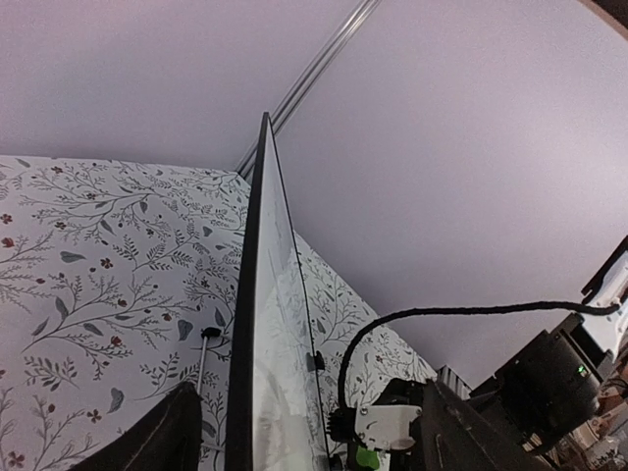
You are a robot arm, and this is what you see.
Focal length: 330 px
> How far is the spot at pixel (496, 354) from where the picture was taken, in cm? Roughly is fine. Answer in a sentence.
From the lens, the spot at pixel (496, 354) is about 66 cm away.
> The spot at pixel (69, 39) vs the spot at pixel (267, 239): is the first one nearer the camera? (Y/N)
N
> Camera distance of the spot at pixel (397, 200), in cm? Roughly is fine. Answer in a sentence.
Looking through the camera, the spot at pixel (397, 200) is about 74 cm away.
> Work out how far the spot at pixel (508, 86) is from the camera's viewpoint. I need it in cm. Roughly is fine. Answer in a sentence.
From where the picture was taken, the spot at pixel (508, 86) is about 60 cm away.
> Can you estimate how far the spot at pixel (508, 86) is from the spot at pixel (69, 39), in cm? Roughly is fine. Answer in a sentence.
The spot at pixel (69, 39) and the spot at pixel (508, 86) sit about 82 cm from each other.
> At what distance from the camera does the spot at pixel (319, 201) appear, in cm? Roughly is fine. Answer in a sentence.
Along the camera's viewing axis, the spot at pixel (319, 201) is 82 cm out.
